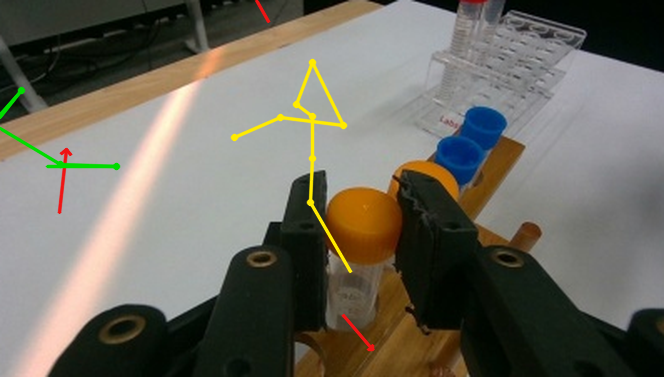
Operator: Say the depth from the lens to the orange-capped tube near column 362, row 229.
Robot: 8.4 cm
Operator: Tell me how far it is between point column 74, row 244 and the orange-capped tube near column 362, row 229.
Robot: 24.1 cm
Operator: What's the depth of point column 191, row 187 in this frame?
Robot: 28.3 cm
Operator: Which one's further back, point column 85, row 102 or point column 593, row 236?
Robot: point column 85, row 102
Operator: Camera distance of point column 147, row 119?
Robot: 34.5 cm
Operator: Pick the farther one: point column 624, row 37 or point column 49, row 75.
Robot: point column 49, row 75
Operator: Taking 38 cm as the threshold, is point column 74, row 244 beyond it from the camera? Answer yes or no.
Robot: no
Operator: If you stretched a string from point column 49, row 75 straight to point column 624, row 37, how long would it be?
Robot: 205.9 cm
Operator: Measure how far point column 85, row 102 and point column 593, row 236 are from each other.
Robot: 50.2 cm
